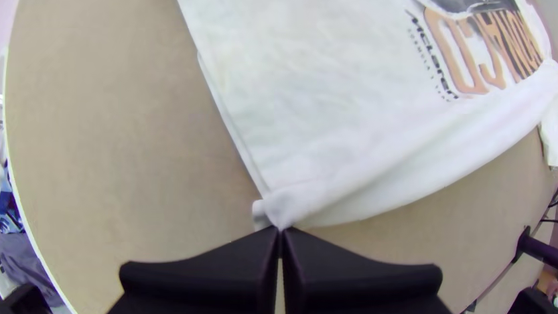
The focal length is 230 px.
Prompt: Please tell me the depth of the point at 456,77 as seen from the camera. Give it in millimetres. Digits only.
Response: 156

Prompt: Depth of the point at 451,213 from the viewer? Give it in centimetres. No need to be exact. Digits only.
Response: 17

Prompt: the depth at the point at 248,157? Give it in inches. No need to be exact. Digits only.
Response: 6

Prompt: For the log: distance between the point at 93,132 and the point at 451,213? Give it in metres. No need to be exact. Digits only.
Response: 0.31

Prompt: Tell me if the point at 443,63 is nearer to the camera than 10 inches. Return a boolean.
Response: true

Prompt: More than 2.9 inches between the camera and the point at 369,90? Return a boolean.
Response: true

